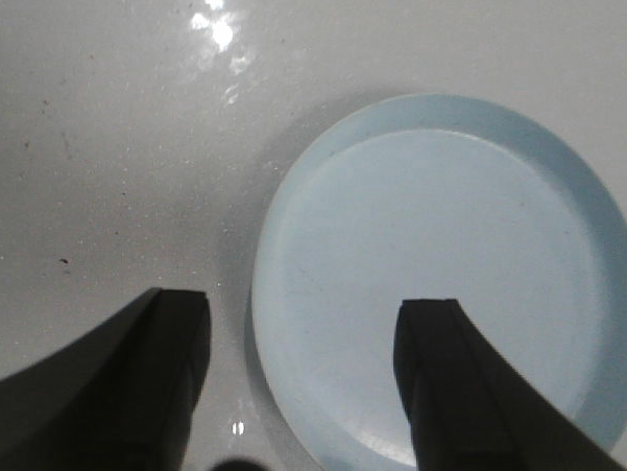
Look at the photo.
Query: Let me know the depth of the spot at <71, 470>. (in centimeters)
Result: 7.0 centimeters
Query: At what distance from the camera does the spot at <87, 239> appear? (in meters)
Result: 0.213 meters
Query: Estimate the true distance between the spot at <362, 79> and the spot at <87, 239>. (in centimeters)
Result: 14.4 centimeters
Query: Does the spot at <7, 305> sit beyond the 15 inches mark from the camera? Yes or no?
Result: No
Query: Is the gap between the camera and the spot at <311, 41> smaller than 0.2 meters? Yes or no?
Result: No
